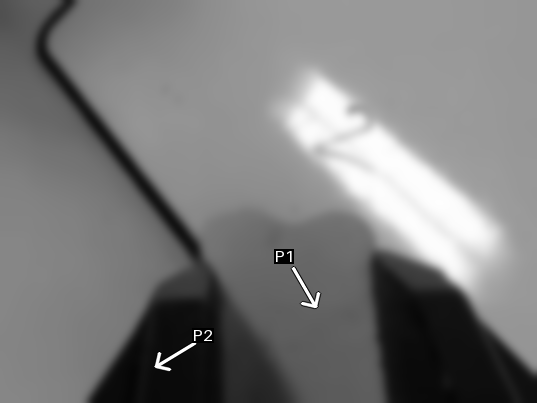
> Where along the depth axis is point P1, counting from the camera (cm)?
9.6 centimetres
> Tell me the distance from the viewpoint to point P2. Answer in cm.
7.0 centimetres
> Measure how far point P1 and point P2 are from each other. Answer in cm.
3.3 centimetres
